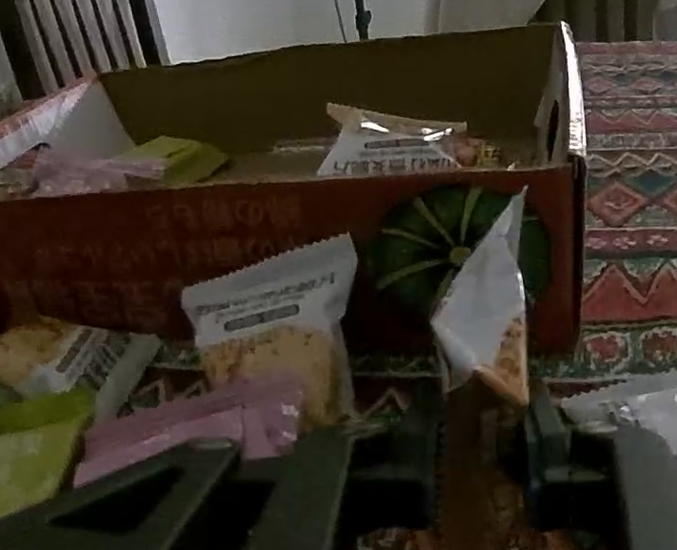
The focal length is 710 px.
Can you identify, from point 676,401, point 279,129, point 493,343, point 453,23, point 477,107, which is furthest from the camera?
point 453,23

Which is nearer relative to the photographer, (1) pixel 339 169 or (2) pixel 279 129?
(1) pixel 339 169

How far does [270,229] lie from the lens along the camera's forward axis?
23.4cm

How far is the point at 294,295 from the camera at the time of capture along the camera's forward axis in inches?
8.71

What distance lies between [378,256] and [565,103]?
0.329ft

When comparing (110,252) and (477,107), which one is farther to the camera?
(477,107)

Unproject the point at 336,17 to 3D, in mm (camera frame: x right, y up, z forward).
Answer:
(-22, 701, 1863)

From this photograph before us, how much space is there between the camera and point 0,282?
288 millimetres

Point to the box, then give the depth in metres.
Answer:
(145, 245), 0.251 metres

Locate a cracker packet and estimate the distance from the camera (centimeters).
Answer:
[278,331], 21.4 centimeters

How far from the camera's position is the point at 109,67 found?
1.146 meters

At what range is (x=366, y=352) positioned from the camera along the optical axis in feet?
0.832

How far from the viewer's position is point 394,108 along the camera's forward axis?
17.26 inches

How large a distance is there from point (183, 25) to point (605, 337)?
4.577 feet

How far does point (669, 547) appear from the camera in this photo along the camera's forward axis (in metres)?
0.061

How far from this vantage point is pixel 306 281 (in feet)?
0.735

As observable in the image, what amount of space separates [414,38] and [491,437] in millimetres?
343

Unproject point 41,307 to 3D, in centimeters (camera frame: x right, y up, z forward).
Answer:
(-12.9, -1.5, 28.7)

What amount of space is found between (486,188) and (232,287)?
0.290 feet
